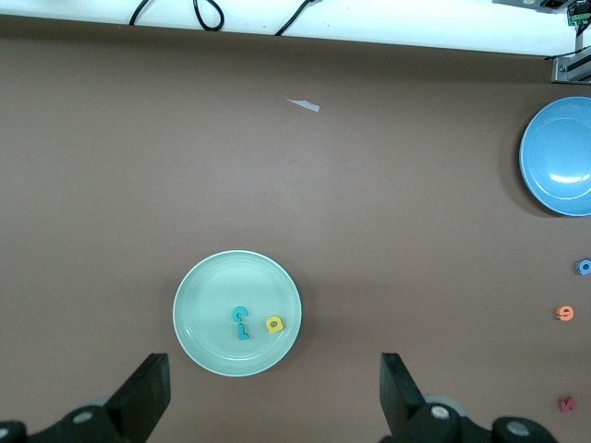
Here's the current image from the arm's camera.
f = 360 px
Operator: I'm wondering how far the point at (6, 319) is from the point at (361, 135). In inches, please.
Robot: 25.1in or so.
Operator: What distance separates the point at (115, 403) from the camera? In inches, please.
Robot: 4.5in, roughly.
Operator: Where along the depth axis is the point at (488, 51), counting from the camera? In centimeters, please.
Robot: The camera is 59.3cm from the point at (488, 51).
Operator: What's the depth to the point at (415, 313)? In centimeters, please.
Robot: Its depth is about 59.4cm.
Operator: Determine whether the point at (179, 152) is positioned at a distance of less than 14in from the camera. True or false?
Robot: False
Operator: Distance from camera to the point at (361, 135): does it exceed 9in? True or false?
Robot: True
